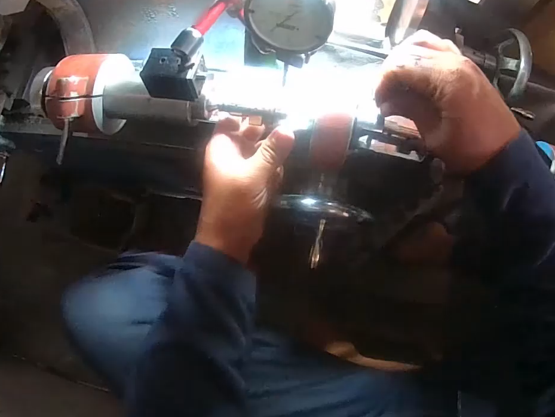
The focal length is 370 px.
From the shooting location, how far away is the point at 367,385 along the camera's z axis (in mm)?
388

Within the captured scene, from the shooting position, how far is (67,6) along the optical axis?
1.292 ft

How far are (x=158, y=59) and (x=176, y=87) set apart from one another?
0.03 metres

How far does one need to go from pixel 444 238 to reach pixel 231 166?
0.56 m

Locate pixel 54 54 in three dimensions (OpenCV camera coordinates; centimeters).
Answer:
(-37.9, -27.1, 50.3)

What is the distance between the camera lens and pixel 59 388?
0.85 metres

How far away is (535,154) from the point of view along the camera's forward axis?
0.23 metres

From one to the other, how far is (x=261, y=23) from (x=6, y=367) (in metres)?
1.26

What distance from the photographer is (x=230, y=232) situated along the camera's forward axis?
31.8 centimetres

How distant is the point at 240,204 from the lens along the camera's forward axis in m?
0.31

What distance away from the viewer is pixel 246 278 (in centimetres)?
35.7

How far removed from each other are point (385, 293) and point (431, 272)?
111 mm

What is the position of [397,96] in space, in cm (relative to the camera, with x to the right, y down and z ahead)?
(8.9, -8.7, 26.1)

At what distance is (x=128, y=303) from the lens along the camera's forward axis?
14.32 inches

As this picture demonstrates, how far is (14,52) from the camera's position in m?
0.46

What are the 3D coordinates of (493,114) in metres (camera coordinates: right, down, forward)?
(0.151, -0.071, 0.224)
